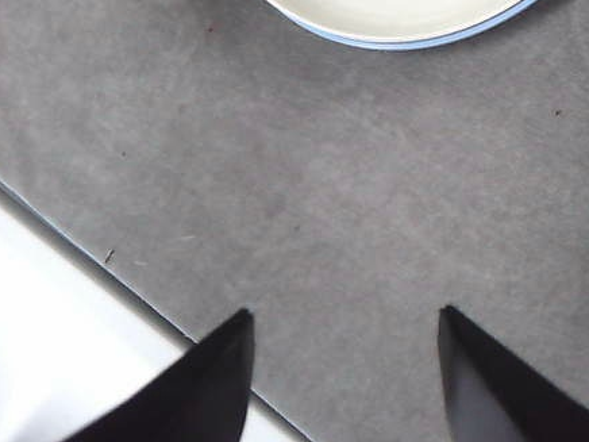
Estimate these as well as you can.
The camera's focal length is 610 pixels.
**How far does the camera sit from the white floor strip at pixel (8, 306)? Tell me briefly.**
Depth: 38.1 cm.

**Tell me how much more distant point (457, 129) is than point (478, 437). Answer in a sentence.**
It's 19.4 cm farther away.

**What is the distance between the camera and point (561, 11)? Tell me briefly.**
27.6 cm.

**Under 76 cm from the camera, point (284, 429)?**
Yep

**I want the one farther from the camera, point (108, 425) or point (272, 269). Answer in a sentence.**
Point (272, 269) is the farther one.

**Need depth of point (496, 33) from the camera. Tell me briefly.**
Maybe 28.7 cm.

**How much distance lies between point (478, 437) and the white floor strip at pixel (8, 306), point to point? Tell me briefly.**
Just about 34.7 cm.

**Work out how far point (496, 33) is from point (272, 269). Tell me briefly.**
Estimated: 16.4 cm.

